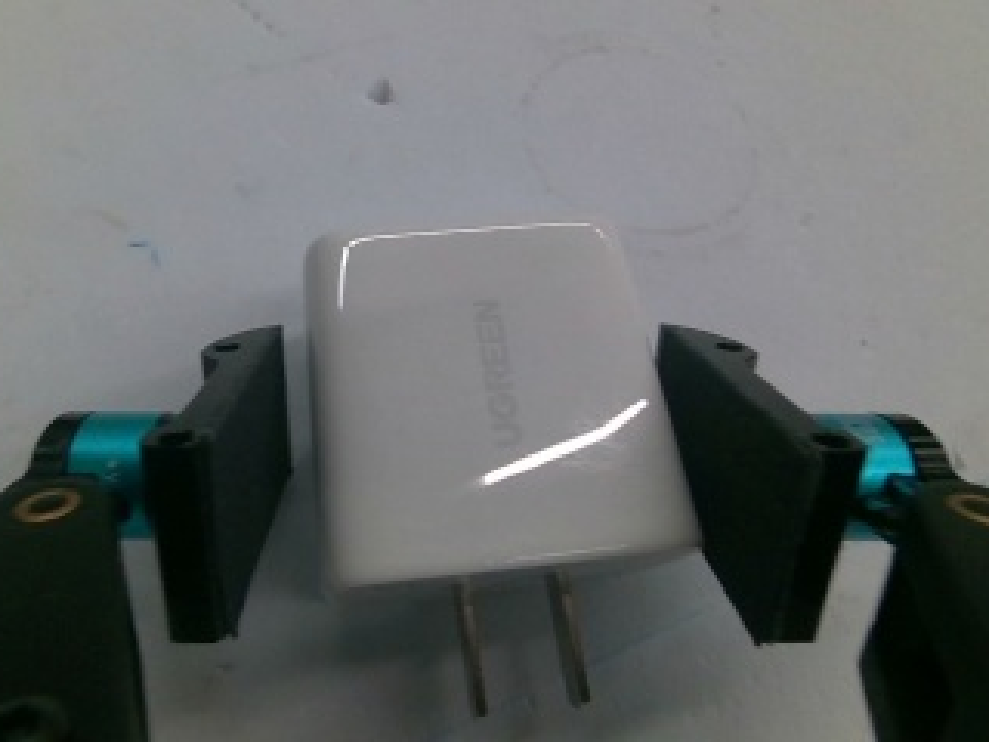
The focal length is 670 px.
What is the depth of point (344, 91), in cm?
14.1
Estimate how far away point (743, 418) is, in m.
0.074
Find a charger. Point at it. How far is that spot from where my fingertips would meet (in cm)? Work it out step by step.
Where the fingertips would meet: at (468, 415), depth: about 11.4 cm
Charger: at (499, 456), depth: about 8.1 cm
Forward = object depth - fingertip depth = 8.1 - 11.4 = -3.3 cm
Right of the fingertips: about 0.1 cm
Down from the fingertips: about 0.3 cm
Straight-line distance = sqrt(forward^2 + right^2 + down^2) = sqrt((-3.3)^2 + 0.1^2 + 0.3^2) = 3.3 cm
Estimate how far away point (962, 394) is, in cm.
12.0
